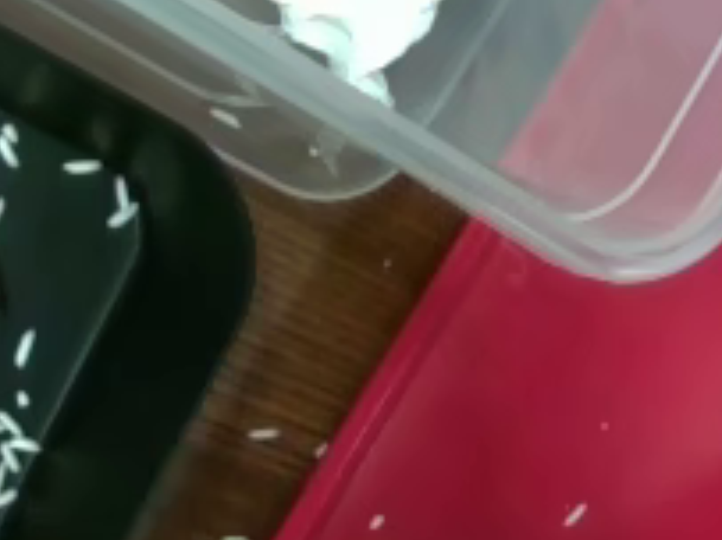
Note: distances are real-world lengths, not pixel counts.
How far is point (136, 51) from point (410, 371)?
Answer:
roughly 0.088 metres
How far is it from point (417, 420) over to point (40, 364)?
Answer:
roughly 0.082 metres
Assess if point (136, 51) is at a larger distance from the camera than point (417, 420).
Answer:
no
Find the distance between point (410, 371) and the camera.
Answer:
roughly 0.248 metres
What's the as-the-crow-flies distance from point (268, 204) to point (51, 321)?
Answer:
roughly 0.049 metres
